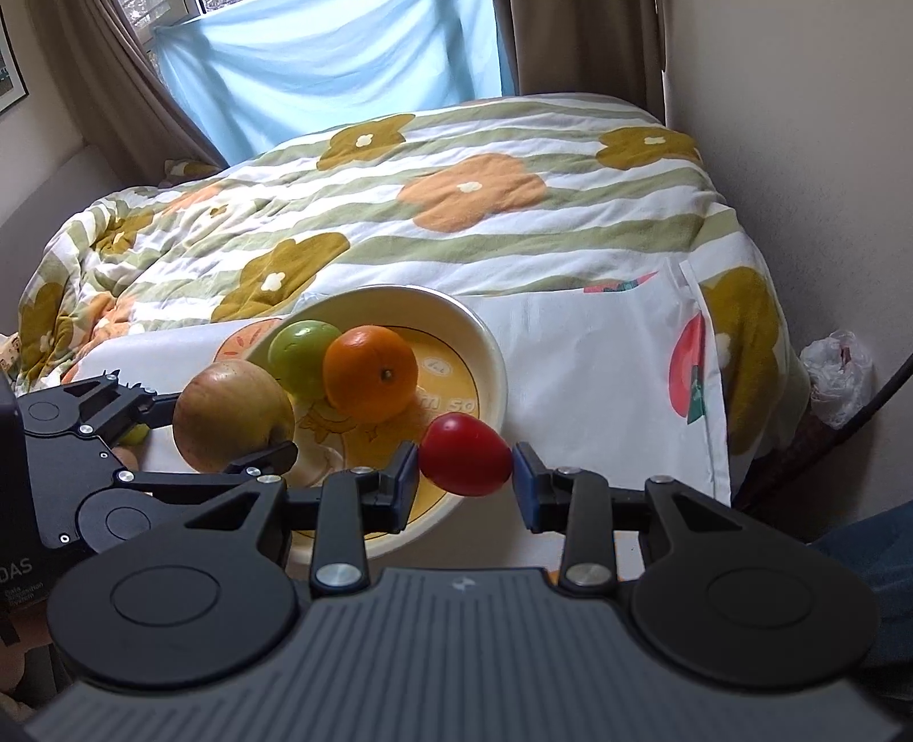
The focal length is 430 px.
Operator: How far should the jaws open to grab the tomato @ x=466, y=454?
Robot: 1.2 in wide.
Operator: So how far away from us is the tomato @ x=466, y=454 in this picture?
Robot: It's 5.2 in away.
